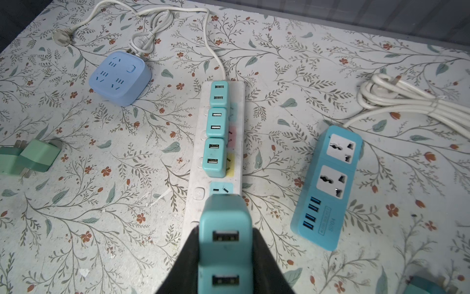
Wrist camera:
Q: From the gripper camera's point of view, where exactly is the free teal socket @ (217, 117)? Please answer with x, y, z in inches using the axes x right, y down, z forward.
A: -0.4, -1.2, 8.7
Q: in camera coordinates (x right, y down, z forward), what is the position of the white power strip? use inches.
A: -1.5, 2.0, 9.5
